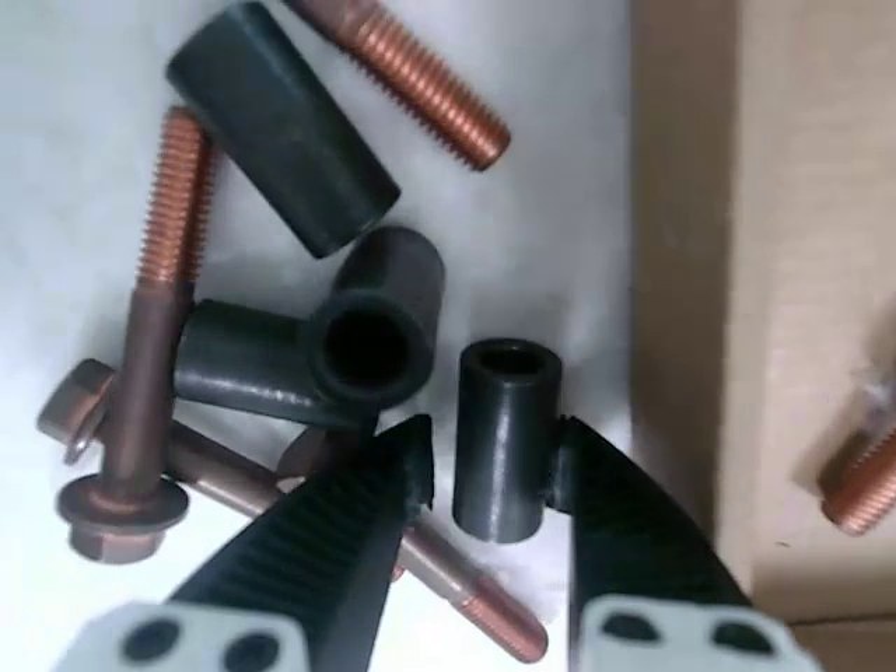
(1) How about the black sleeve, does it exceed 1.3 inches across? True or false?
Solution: False.
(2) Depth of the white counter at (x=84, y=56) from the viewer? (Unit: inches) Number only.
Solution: 3.7
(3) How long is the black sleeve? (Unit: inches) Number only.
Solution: 1.4
